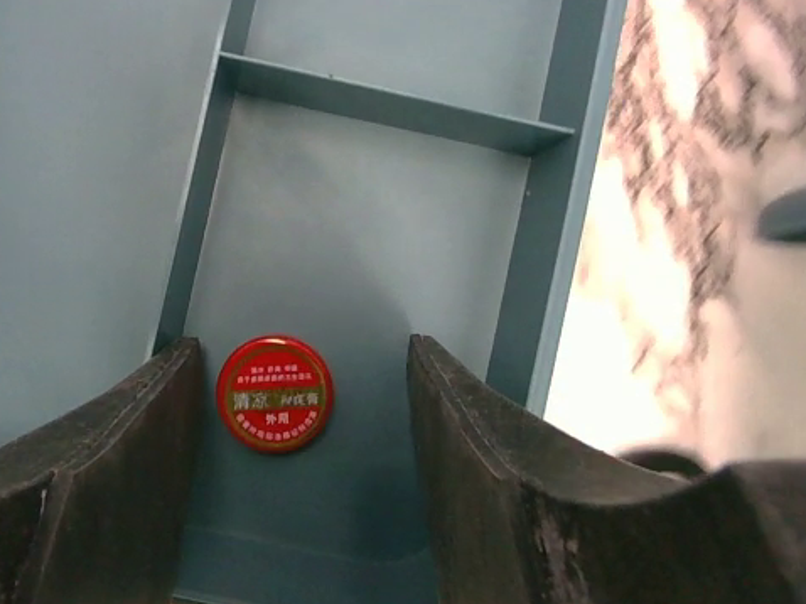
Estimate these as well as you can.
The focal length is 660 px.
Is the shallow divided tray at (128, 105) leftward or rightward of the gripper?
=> Left.
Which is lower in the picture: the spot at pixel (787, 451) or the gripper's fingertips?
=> The spot at pixel (787, 451).
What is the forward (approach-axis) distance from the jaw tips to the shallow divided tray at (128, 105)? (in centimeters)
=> ~4.7 centimeters.
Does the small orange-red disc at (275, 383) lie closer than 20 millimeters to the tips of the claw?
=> Yes.
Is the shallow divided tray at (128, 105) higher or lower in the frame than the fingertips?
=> Higher.
